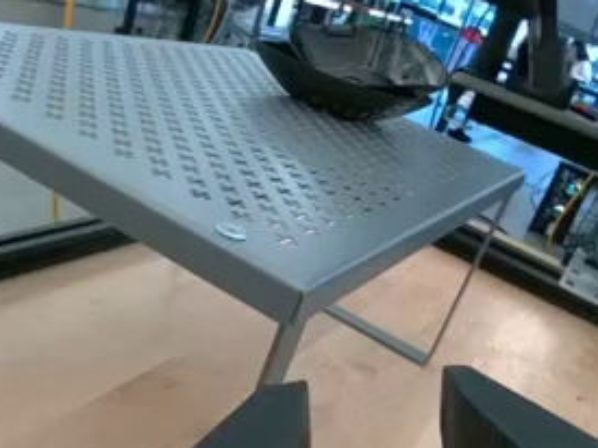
> The point at (429,277) vs the point at (290,440), which is nearer the lens?
1: the point at (429,277)
2: the point at (290,440)
2
> How far from the point at (183,322) is the point at (429,277)?
1: 14 cm
2: 31 cm
2
> Depth ordering question: the point at (129,281) in front of the point at (33,120) relative to the camera?
1: Yes
2: No
2
> depth of the point at (422,288)
1: 30 cm
2: 64 cm
2
> How far is the point at (129,281) away from the point at (422,288)?
1: 29 cm
2: 18 cm
1
> Distance of the point at (183,322) from the lens?
1: 44 cm
2: 75 cm
1
> What depth does the camera see the point at (442,75) at?
1: 43 cm
2: 103 cm
3: 67 cm
1
